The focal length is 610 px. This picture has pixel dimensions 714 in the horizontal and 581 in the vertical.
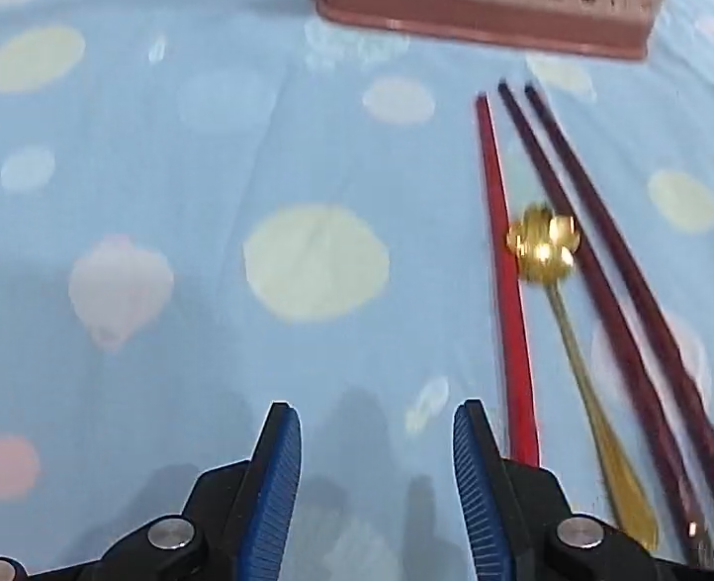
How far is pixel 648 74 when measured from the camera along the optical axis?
11.12 inches

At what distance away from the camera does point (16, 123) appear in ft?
0.728

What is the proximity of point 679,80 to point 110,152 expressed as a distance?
0.286m

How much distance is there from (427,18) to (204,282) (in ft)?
0.582

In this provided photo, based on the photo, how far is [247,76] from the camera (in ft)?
0.811

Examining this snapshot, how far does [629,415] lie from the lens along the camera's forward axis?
17.2 cm

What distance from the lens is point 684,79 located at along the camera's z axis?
0.940 ft

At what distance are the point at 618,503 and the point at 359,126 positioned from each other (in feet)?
0.545

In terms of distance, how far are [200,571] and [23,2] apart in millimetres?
328

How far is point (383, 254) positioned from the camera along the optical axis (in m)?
0.200

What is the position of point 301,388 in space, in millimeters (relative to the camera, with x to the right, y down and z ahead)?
(-16, 28, 170)

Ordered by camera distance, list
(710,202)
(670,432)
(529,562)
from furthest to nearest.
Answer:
1. (710,202)
2. (670,432)
3. (529,562)

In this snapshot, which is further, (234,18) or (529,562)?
(234,18)

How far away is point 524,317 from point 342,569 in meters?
0.097

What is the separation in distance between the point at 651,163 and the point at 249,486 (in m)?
0.223

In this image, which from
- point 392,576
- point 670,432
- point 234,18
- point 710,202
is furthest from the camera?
point 234,18

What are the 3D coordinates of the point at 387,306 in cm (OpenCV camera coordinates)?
(0.9, 0.5, 18.8)

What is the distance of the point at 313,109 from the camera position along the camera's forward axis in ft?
0.781

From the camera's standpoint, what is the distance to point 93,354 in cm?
16.8

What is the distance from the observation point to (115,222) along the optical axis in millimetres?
197

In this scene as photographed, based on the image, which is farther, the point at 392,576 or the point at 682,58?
the point at 682,58

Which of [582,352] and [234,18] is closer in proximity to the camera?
[582,352]

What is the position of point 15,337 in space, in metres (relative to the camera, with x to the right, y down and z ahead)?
(-0.107, 0.016, 0.168)
